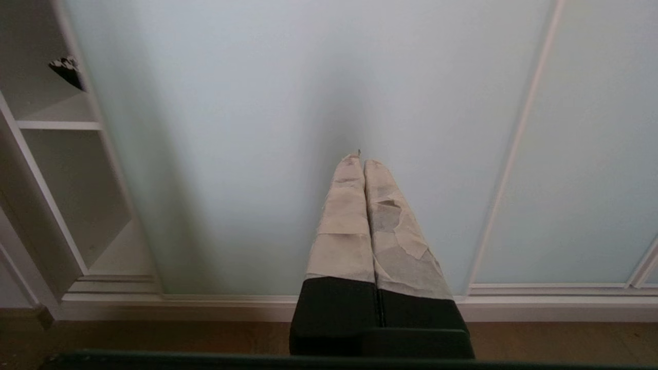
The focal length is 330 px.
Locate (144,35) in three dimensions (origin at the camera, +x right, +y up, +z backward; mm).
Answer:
(-306, 248, -541)

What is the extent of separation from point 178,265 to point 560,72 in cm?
88.8

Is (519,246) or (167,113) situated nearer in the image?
(167,113)

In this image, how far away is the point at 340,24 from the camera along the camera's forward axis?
53.5 centimetres

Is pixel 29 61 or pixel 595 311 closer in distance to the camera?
pixel 29 61

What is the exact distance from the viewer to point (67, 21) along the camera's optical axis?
0.527 meters

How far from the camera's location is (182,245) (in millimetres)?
773

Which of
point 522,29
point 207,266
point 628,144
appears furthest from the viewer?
point 207,266

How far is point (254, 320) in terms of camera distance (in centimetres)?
89.2

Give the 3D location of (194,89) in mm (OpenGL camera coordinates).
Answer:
(-243, 173, -588)

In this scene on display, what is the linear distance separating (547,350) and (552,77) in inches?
27.47

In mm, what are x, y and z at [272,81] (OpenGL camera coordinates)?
(-104, 183, -582)

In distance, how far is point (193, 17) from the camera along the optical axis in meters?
0.529

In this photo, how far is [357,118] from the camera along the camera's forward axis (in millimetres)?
616

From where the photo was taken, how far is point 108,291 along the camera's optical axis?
88.9 centimetres

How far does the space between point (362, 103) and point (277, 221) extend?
0.318 meters

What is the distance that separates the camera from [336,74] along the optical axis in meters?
0.575

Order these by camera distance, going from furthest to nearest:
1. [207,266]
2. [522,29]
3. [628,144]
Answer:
[207,266] > [628,144] > [522,29]

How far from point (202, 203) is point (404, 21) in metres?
0.526

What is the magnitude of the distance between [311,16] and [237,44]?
5.15 inches

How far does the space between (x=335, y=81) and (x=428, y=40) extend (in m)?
0.166

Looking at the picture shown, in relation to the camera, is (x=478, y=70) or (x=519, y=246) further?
(x=519, y=246)

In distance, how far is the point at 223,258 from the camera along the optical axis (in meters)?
0.793
